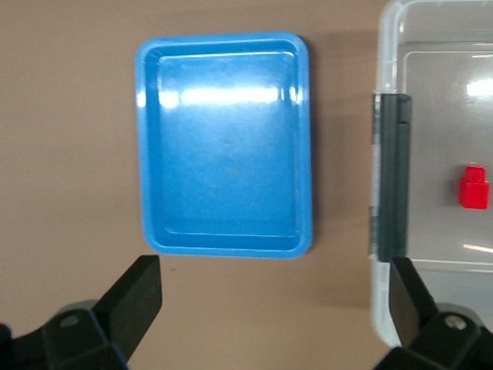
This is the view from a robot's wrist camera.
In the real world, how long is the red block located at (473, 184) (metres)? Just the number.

0.059

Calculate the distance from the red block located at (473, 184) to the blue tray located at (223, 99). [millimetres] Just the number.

381

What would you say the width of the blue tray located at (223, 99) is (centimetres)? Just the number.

26.3

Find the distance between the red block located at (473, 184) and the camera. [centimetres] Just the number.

52.5

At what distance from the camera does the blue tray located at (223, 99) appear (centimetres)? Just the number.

60.0

